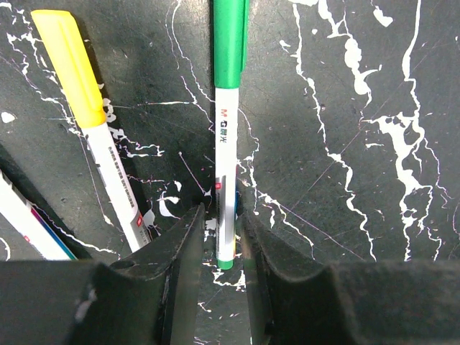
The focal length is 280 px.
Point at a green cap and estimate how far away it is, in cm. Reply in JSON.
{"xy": [231, 14], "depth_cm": 10.2}
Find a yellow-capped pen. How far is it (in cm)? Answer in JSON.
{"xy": [56, 25], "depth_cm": 9.2}
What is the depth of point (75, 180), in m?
0.13
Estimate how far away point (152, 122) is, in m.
0.12
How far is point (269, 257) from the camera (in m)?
0.08
